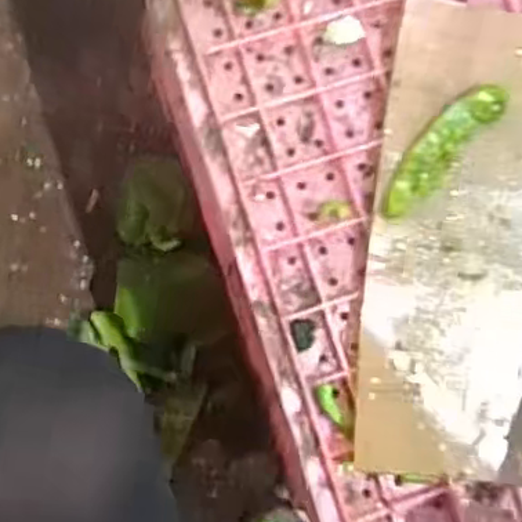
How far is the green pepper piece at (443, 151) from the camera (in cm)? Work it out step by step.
Edge pixels: (494, 85), (381, 215)
Actual size ≈ 10.8 cm
Size in the image = √((494 − 381)² + (215 − 85)²) = 172 px
Focal length ≈ 790 px
Distance from the camera = focal length × actual size / size in the image = 790 × 10.8 / 172 = 49.6 cm
